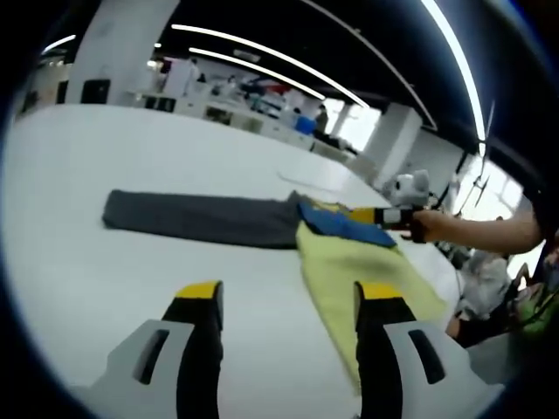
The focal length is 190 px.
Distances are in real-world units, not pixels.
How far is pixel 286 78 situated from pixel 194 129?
19.796 ft

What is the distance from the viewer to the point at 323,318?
0.194 metres

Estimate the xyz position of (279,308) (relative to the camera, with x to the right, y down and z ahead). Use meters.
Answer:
(-0.008, 0.117, 0.186)

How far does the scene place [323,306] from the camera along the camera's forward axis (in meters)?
0.209

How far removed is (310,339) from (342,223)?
0.309 meters

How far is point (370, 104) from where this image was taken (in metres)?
4.756

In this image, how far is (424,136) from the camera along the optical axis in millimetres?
3837

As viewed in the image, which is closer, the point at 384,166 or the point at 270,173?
the point at 270,173

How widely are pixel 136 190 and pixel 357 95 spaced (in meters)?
6.133

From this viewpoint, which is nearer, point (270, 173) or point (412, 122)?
point (270, 173)

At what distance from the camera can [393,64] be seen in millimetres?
2209

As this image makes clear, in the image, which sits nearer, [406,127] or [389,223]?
[389,223]

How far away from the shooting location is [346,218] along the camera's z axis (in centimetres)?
47.4

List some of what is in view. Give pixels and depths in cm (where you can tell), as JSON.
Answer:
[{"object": "T-shirt", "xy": [345, 262], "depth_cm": 31.2}, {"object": "long dark grey sleeve", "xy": [196, 217], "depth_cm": 25.4}, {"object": "blue sleeve", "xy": [341, 225], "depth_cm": 42.3}, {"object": "thin pale strip", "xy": [301, 181], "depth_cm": 60.2}, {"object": "white table", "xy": [79, 252]}]

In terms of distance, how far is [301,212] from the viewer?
1.278 feet

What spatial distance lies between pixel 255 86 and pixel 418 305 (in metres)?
6.488

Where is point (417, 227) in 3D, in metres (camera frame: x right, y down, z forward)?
(0.263, 0.045, 0.305)

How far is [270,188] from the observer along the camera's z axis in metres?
0.451
